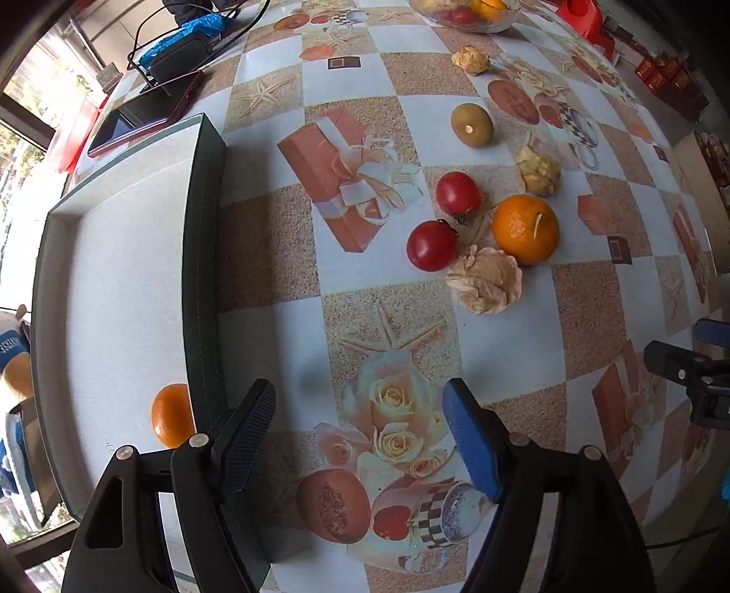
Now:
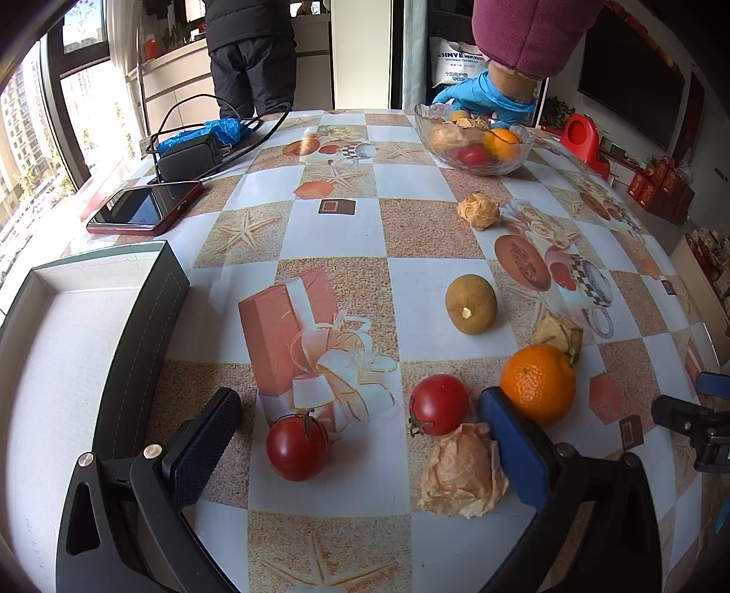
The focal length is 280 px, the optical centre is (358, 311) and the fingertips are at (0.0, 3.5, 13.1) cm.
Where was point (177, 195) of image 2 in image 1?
[175, 91]
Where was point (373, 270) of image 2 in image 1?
[387, 105]
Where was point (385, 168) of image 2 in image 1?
[380, 29]
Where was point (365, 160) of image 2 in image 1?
[359, 24]
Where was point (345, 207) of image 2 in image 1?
[351, 62]
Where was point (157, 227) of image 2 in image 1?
[171, 118]
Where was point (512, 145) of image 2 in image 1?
[500, 10]
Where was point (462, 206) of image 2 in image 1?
[456, 56]
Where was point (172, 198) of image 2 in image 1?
[171, 95]
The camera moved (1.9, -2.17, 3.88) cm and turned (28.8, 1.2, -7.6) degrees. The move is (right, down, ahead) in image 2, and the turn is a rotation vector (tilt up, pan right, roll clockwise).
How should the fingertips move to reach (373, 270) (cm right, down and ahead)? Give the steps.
Same point in image 1: (387, 105)
Lens distortion: too large to triangulate
Depth ≈ 15.3 cm
Right of the camera = (x - centre x) * depth / focal length = (373 - 358) * 15.3 / 280 = 0.8 cm
Down from the camera = (y - centre y) * depth / focal length = (270 - 311) * 15.3 / 280 = -2.2 cm
Offset = (right, down, depth) - fingertips = (0.8, -2.2, 15.3) - (0.0, 3.5, 13.1) = (0.8, -5.7, 2.2) cm
Between the fingers? no
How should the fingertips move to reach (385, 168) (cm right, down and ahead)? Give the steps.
Same point in image 1: (380, 29)
Lens distortion: too large to triangulate
Depth ≈ 23.0 cm
Right of the camera ≈ 2.5 cm
Down from the camera ≈ -12.9 cm
Offset = (right, down, depth) - fingertips = (2.5, -12.9, 23.0) - (0.0, 3.5, 13.1) = (2.5, -16.4, 9.9) cm
Between the fingers? no
